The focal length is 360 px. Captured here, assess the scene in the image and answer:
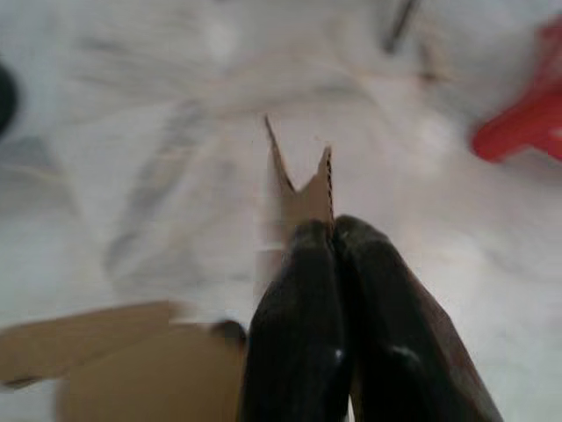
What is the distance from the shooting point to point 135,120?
29.58 inches

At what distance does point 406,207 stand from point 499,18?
0.498 metres

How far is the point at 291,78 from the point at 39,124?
0.552 metres

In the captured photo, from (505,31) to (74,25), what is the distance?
3.152 feet

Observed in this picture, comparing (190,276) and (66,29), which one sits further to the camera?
(66,29)

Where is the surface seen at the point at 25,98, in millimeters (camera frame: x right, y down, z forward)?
(-560, -243, 775)

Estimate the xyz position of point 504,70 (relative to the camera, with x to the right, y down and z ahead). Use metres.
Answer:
(0.483, -0.299, 0.766)

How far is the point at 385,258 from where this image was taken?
0.068 metres

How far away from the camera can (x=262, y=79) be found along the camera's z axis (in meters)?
0.762

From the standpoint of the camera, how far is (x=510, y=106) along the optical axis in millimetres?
647

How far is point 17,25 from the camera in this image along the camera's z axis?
31.80 inches

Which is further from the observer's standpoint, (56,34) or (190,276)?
(56,34)

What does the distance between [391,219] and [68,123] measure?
70.1cm

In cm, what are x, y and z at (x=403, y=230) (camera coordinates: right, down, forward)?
(22.7, 4.1, 66.1)

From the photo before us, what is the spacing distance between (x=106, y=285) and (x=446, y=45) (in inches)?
33.65

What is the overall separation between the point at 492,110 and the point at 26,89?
100.8 centimetres

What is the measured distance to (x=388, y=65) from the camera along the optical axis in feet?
2.496

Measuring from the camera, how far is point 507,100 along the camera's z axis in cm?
75.6

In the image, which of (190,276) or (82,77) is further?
(82,77)

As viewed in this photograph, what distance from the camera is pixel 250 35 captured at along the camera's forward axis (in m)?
0.783

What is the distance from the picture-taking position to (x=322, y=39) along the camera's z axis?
2.554 ft
